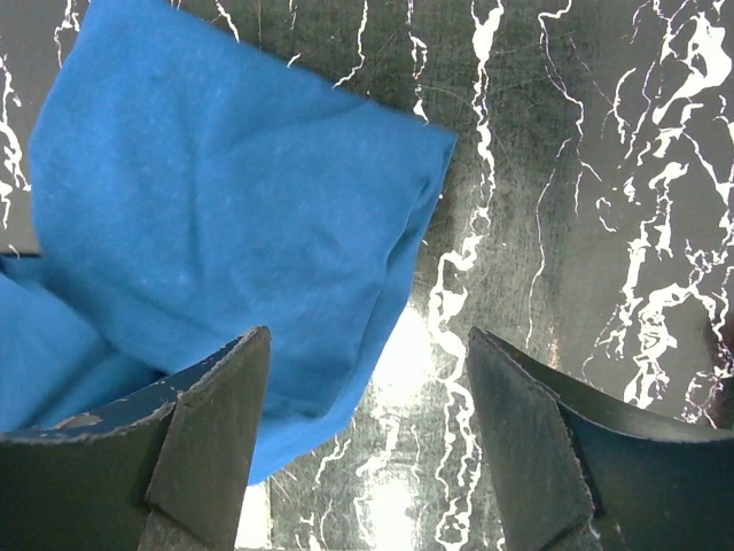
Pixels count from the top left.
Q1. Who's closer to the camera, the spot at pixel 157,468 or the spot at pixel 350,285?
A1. spot at pixel 157,468

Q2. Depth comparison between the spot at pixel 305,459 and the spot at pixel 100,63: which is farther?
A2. spot at pixel 305,459

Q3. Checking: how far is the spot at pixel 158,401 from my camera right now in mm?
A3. 87

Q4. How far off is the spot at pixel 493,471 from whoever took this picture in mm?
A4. 119

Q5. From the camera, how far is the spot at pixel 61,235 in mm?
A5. 252

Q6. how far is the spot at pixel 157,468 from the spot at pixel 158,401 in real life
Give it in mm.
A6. 18

